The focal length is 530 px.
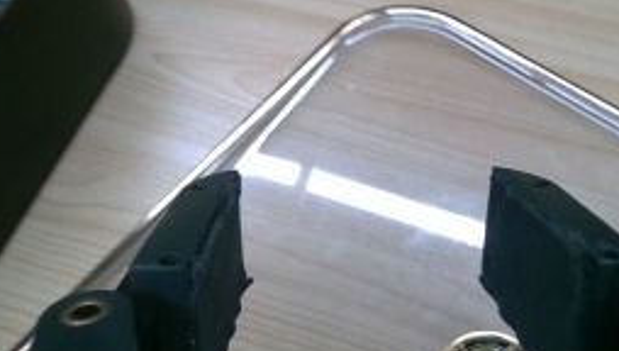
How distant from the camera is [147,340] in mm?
71

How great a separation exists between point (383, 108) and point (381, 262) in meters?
0.065

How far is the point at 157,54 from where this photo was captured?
23.6 cm

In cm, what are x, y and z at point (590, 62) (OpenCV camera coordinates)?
(12.0, -4.8, 22.2)

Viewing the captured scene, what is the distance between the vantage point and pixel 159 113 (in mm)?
222

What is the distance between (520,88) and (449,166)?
0.049m

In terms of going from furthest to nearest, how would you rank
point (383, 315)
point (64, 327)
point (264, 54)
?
1. point (264, 54)
2. point (383, 315)
3. point (64, 327)

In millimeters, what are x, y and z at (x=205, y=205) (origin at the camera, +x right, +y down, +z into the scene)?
(-17, 5, 88)

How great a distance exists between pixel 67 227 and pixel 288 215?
0.275 ft

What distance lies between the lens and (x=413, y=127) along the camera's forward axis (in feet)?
0.695

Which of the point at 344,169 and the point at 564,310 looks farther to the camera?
the point at 344,169

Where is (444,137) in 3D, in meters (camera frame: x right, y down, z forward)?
(0.054, -0.015, 0.209)

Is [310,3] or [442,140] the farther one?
[310,3]

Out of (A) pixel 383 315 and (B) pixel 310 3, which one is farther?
(B) pixel 310 3

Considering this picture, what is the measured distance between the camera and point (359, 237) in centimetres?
19.3

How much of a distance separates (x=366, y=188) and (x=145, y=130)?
94 mm

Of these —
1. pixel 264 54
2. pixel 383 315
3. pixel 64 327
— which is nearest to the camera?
pixel 64 327

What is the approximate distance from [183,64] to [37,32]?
0.208 ft

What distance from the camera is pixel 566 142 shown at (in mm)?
205

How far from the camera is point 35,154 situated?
19.9cm

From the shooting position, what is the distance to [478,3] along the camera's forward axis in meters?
0.239

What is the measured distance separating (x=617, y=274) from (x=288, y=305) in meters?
0.129

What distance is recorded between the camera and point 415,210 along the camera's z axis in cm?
19.6
